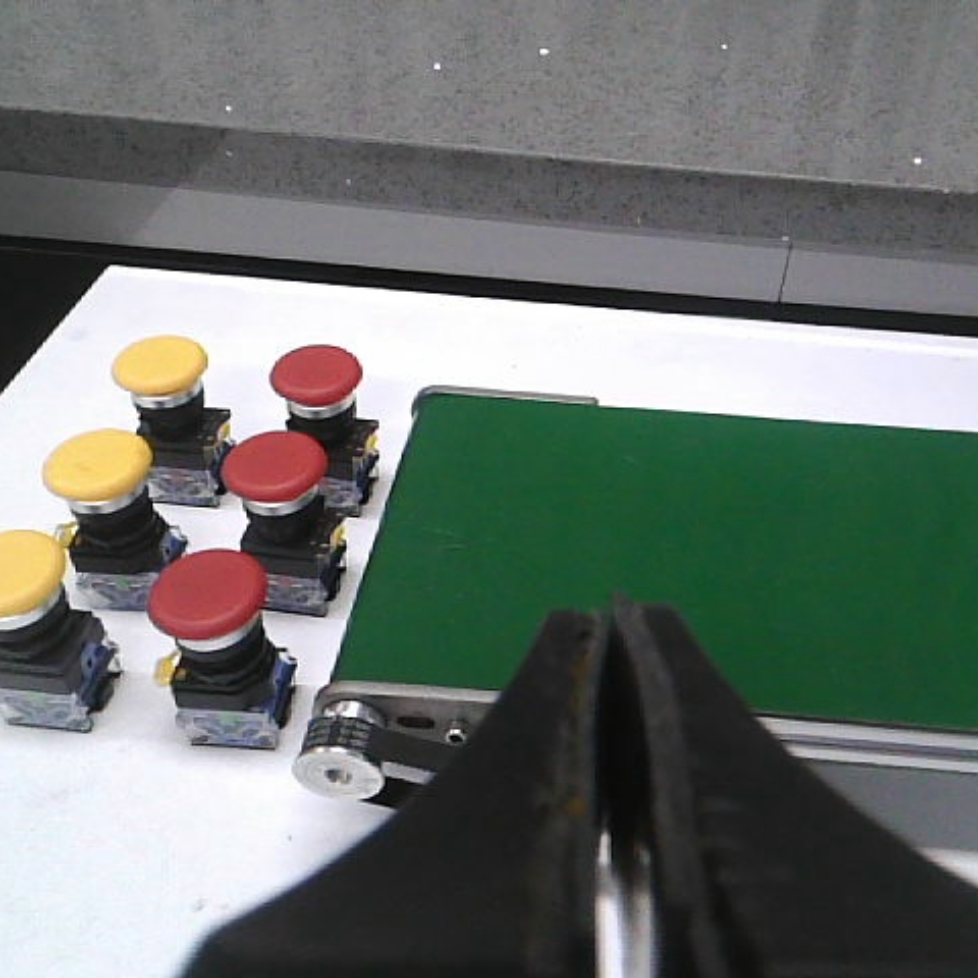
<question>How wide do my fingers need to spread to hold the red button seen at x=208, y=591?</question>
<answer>37mm</answer>
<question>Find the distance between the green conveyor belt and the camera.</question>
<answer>365mm</answer>
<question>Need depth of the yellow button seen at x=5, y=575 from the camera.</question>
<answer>337mm</answer>
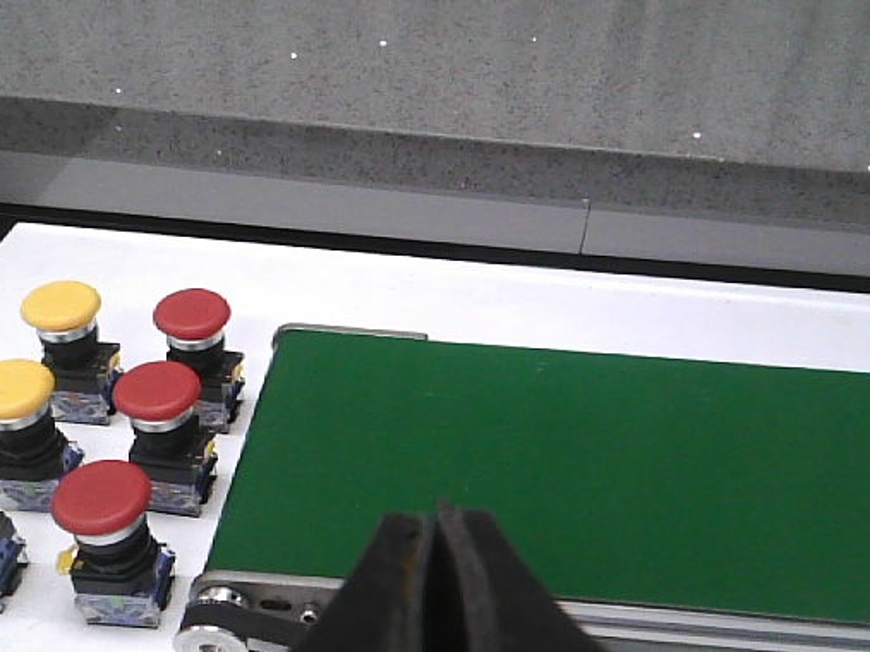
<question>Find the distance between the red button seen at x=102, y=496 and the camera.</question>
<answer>341mm</answer>
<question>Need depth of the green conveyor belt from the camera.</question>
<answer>367mm</answer>
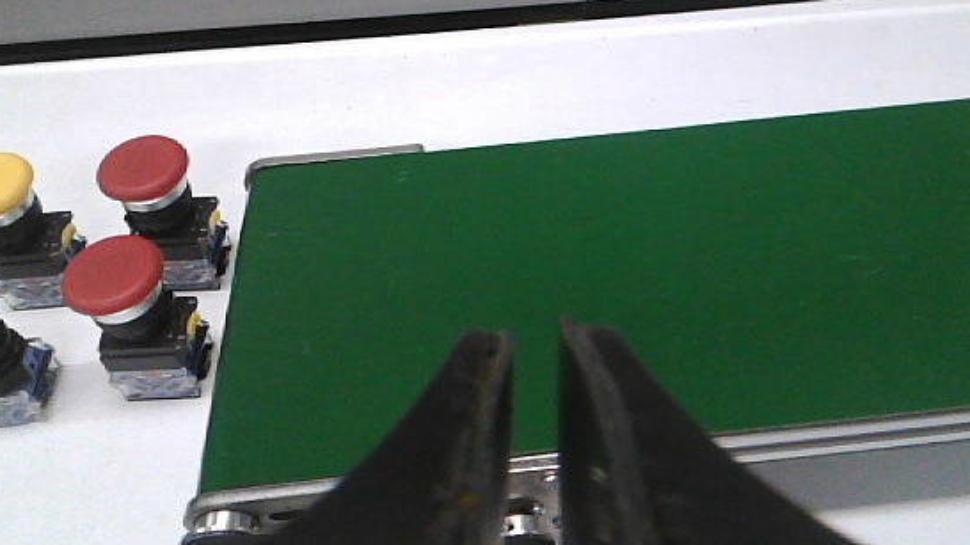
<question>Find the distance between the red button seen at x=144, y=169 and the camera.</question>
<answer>378mm</answer>
